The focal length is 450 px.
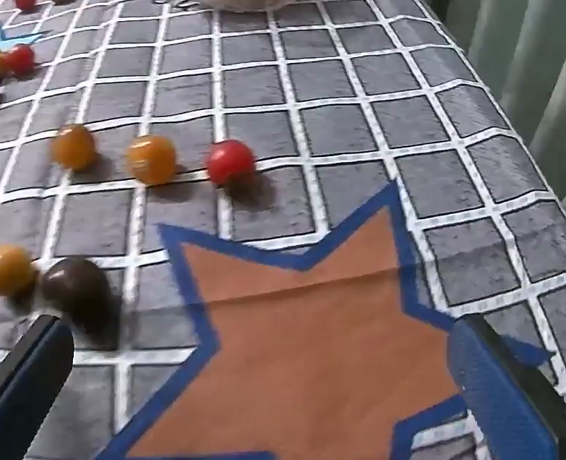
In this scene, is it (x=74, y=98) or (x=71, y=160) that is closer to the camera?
(x=71, y=160)

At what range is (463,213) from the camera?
18.6 centimetres

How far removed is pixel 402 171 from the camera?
7.94 inches

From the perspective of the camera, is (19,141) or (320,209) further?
(19,141)

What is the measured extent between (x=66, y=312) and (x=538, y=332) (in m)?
0.183

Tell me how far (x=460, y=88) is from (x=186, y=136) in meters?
0.155

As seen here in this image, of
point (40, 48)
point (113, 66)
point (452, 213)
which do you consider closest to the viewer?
point (452, 213)

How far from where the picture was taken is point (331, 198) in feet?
0.630

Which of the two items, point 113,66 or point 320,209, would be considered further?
point 113,66

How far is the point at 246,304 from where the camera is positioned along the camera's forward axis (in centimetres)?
16.3

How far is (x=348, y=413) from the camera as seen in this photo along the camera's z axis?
0.453 feet

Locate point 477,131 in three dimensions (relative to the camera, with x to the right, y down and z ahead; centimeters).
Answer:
(10.2, -4.9, 21.2)

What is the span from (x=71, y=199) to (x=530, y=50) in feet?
2.459

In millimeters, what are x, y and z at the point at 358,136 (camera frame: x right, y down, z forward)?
(38, -46, 217)

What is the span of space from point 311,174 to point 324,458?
0.399ft

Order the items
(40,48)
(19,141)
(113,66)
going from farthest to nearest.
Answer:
(40,48), (113,66), (19,141)

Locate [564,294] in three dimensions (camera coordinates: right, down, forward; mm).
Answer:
(116, 29, 157)

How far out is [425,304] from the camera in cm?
16.1

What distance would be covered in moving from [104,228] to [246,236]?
0.063 meters

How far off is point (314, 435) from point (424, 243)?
0.088 m

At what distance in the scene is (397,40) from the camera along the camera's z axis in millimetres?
268

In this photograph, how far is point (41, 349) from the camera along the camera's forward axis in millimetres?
90

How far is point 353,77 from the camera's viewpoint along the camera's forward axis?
24.7 cm
